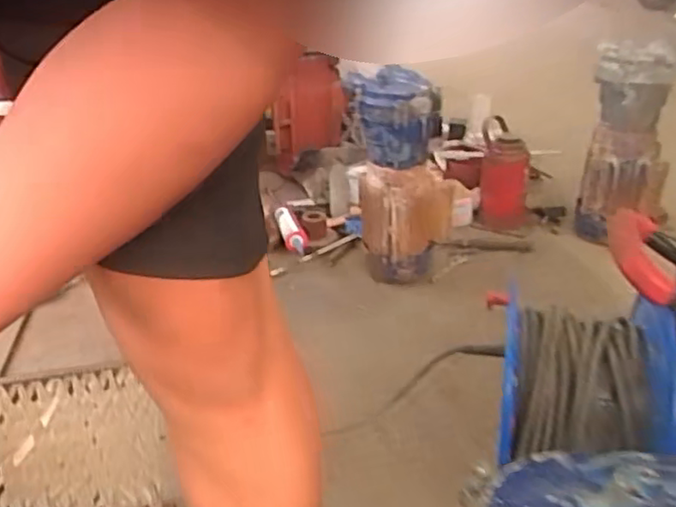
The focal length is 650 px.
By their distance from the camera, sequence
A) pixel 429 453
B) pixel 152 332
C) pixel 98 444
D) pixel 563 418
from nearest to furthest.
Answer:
pixel 152 332 → pixel 98 444 → pixel 563 418 → pixel 429 453

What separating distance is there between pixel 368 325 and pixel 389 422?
40.4cm

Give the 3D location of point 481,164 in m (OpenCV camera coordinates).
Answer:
(0.410, -0.256, 1.889)

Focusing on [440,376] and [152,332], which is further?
[440,376]

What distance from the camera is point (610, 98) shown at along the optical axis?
164.7 centimetres

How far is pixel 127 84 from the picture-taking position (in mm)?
342

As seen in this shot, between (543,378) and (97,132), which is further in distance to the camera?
(543,378)

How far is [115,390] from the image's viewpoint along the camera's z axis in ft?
2.468

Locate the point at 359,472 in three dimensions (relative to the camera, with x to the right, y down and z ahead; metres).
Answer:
(0.034, 0.354, 1.036)

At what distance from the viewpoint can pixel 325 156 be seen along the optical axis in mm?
2003

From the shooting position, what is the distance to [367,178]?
4.857ft

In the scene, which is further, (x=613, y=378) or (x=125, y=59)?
(x=613, y=378)

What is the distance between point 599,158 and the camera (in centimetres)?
164.4

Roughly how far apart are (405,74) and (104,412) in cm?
97.4

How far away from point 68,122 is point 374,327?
47.19 inches

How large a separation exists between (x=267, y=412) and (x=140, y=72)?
255 mm

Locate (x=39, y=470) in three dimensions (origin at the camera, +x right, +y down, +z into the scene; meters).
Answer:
(-0.316, 0.230, 0.664)

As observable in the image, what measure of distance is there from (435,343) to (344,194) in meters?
0.622

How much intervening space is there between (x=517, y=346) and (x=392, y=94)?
724 mm

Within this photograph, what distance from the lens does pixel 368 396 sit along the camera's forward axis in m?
1.389

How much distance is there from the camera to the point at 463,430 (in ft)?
3.618

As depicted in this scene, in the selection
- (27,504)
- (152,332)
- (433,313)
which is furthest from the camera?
(433,313)

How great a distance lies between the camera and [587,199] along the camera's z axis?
1639 millimetres
